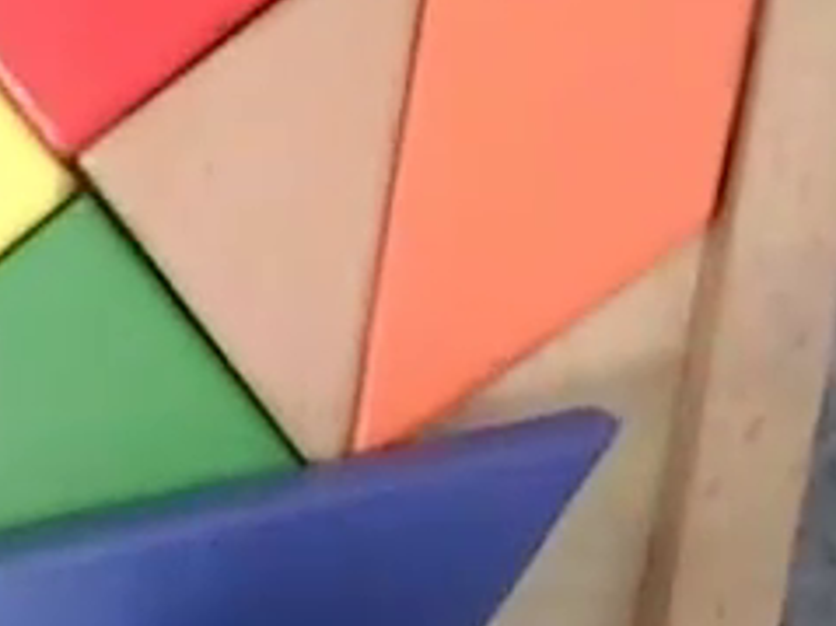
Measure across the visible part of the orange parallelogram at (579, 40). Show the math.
True span ≈ 2.6 cm
Endpoints: (420, 9), (742, 73)
Span in pixels = √((742 − 420)² + (73 − 9)²) = 328 px
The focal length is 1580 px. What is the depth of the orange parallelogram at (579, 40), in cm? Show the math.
Depth = focal length × true span / span in pixels = 1580 × 2.6 / 328 = 12.5 cm
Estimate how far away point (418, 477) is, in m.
0.125
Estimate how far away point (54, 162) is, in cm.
12.6
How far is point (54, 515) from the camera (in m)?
0.131
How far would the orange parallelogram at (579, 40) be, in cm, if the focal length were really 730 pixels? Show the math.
Depth = focal length × true span / span in pixels = 730 × 2.6 / 328 = 5.8 cm
